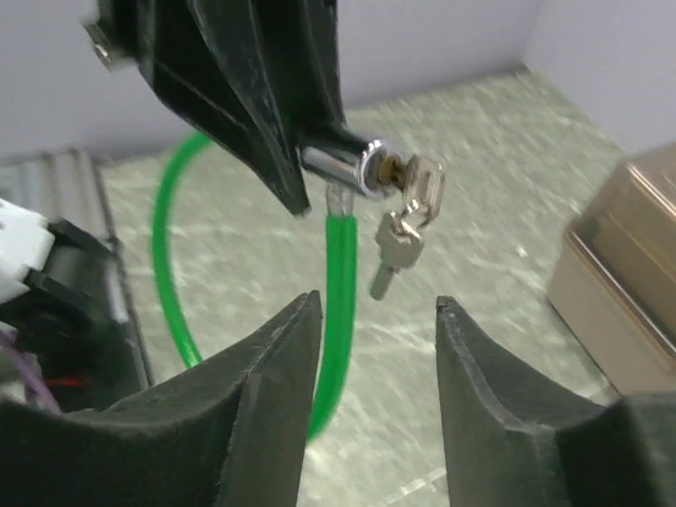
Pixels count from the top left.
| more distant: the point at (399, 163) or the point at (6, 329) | point at (6, 329) |
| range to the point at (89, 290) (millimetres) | 444 |
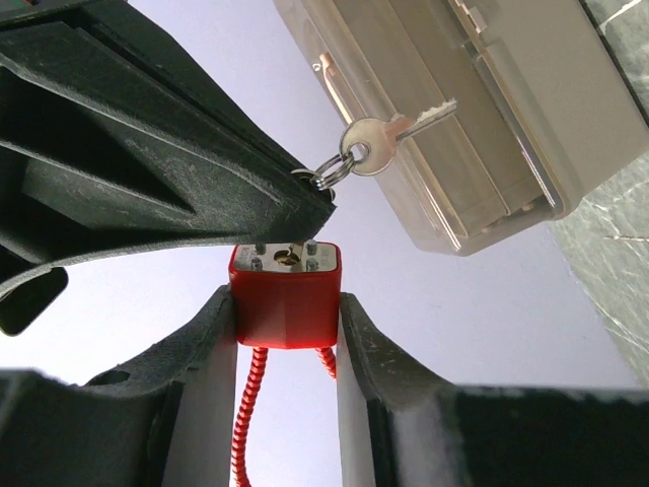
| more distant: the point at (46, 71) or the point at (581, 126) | point at (581, 126) |
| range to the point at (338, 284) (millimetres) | 129 |
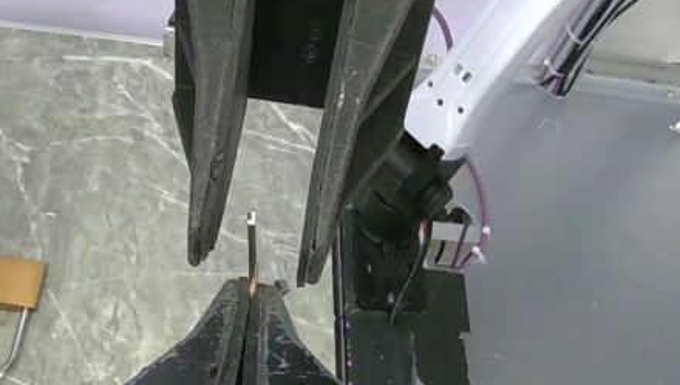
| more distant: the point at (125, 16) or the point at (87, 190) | point at (125, 16) |
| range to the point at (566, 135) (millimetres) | 860 |
